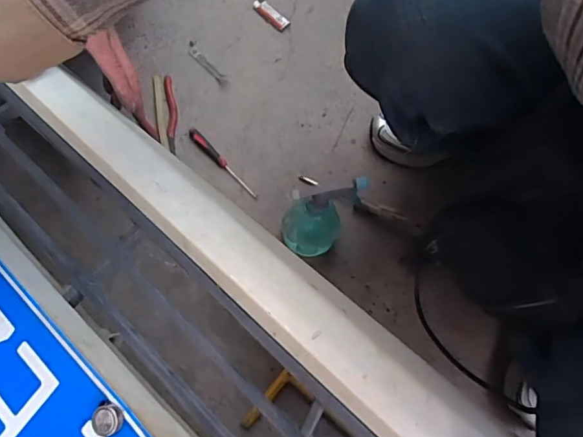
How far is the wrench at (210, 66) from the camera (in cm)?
82.9
